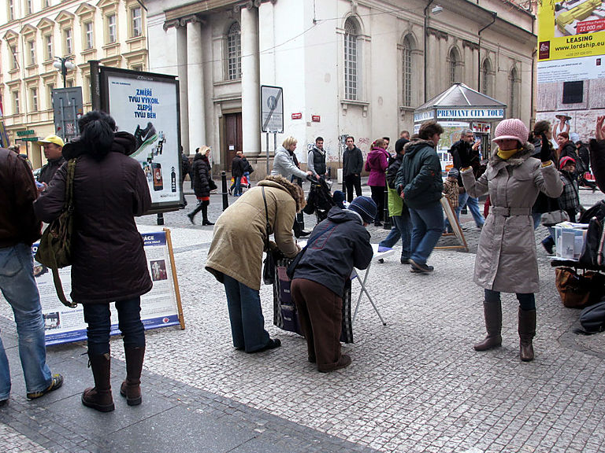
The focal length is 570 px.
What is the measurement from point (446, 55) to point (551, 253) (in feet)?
91.5

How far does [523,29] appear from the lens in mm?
41169

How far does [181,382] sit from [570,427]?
2572 millimetres

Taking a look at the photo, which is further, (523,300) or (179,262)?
(179,262)

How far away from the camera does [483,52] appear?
37533mm

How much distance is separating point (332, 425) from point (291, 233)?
1651mm

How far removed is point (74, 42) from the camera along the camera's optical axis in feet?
125

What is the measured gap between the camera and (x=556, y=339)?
4888 mm

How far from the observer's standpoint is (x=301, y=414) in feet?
11.8

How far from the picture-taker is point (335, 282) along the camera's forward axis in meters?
4.09

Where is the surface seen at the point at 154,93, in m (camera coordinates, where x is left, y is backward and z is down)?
(1.71, -6.57, -1.55)

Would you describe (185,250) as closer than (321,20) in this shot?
Yes

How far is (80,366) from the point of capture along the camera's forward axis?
14.7 feet

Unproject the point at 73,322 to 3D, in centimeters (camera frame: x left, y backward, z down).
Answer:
(202, -500, 85)

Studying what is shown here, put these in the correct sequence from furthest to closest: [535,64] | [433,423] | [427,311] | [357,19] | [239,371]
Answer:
[535,64] → [357,19] → [427,311] → [239,371] → [433,423]

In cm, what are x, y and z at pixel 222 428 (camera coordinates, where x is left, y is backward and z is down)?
(48, -342, 122)

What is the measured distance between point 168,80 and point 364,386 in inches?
172

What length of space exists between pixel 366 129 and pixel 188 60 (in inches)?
382

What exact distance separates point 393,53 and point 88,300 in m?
27.9

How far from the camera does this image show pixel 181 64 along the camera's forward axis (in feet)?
96.7

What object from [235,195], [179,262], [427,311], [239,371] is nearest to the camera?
[239,371]

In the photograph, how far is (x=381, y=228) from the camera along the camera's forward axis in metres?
11.4

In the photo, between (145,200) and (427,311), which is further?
(427,311)
